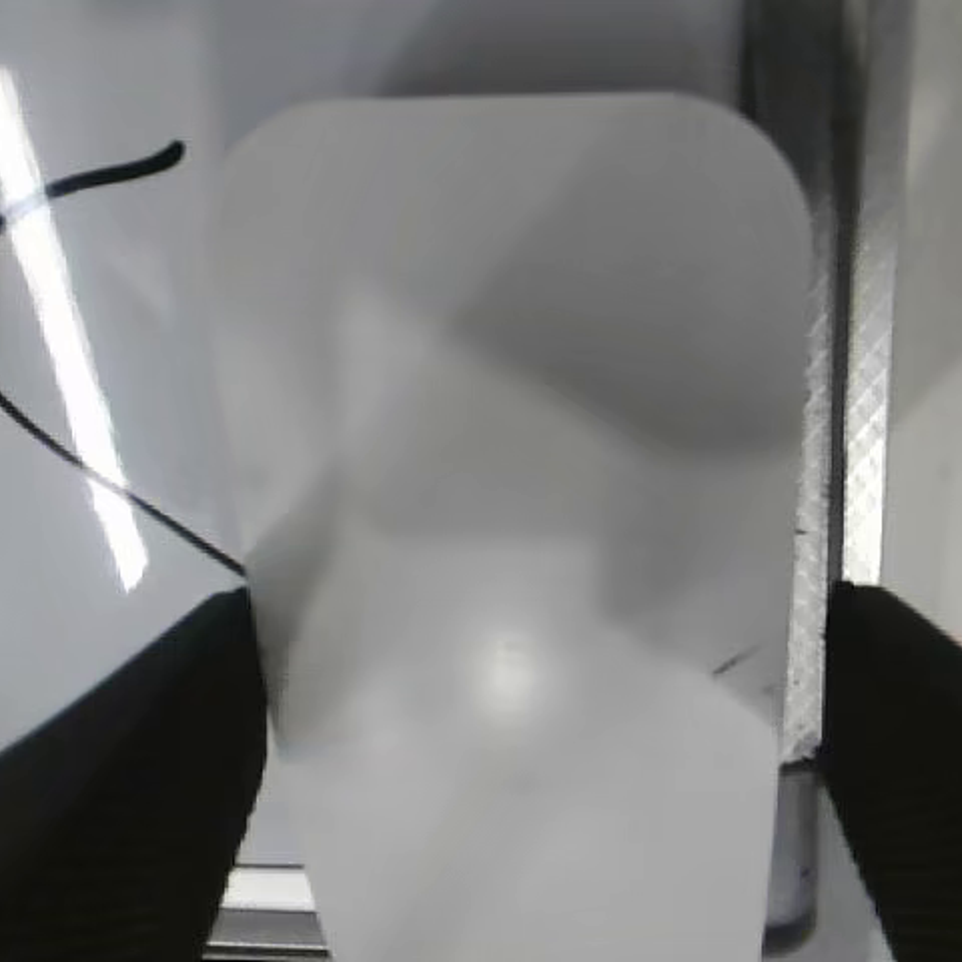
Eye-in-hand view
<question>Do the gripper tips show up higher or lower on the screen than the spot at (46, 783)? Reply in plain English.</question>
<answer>In the image, the gripper tips appear higher than the spot at (46, 783).</answer>
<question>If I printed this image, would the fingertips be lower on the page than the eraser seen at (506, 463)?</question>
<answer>Yes.</answer>
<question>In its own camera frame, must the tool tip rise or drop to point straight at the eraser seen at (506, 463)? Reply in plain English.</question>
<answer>Up, as the camera sees it.</answer>
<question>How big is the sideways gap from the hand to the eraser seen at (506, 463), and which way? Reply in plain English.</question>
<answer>For the eraser seen at (506, 463): 4 mm to the left.</answer>
